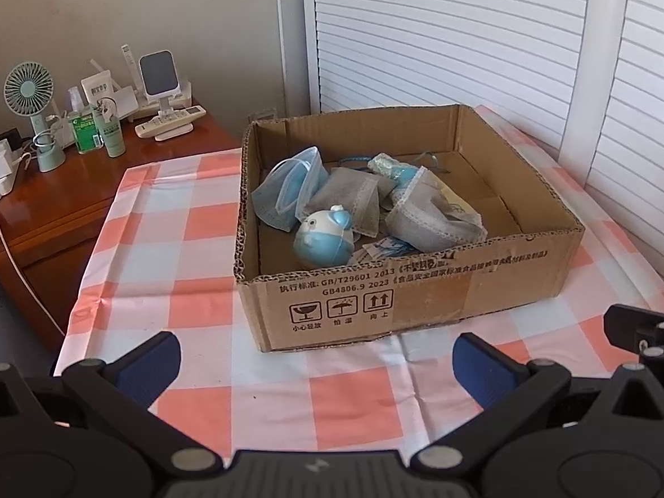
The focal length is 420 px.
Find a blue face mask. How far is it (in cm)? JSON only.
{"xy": [282, 197], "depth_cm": 35.5}
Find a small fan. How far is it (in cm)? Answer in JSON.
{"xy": [26, 93], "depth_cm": 58.7}
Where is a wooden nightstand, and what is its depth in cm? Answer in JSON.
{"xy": [54, 215], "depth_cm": 54.6}
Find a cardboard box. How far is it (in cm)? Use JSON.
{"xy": [294, 306], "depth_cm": 26.1}
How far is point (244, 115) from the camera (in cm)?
106.6
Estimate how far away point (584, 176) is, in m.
0.456
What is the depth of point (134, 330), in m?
0.312
